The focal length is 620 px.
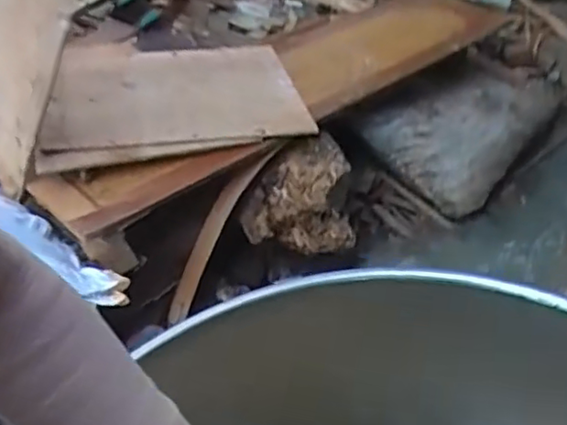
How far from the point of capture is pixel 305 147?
5.281 feet

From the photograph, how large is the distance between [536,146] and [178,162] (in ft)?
4.445

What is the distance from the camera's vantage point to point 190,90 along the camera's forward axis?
1.735 m

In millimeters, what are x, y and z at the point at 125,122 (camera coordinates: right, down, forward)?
(-388, -222, 1538)

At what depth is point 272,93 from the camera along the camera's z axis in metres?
1.681

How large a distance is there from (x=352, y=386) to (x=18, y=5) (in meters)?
0.919

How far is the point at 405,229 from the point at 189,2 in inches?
42.35

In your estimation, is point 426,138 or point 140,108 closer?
point 140,108

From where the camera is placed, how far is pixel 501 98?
7.215ft

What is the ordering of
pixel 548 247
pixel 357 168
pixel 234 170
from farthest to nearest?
pixel 357 168, pixel 548 247, pixel 234 170

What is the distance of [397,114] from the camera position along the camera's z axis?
187.8 centimetres

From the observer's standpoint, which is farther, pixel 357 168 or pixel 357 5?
pixel 357 5

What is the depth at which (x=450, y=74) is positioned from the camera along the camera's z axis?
2.224m

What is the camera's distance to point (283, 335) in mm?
1019

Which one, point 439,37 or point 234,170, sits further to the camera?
point 439,37

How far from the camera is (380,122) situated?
1.904 meters

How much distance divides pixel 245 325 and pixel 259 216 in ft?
2.054

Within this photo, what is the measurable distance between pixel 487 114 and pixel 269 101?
0.815 meters

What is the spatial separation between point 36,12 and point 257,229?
0.760m

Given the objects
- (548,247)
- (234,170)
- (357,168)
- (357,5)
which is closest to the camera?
(234,170)

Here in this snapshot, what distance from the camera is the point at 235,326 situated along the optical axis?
1.033 metres

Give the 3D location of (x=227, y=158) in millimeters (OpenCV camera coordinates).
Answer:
(-135, -131, 1517)

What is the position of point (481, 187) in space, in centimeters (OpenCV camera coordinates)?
(63.9, -8.2, 198.3)
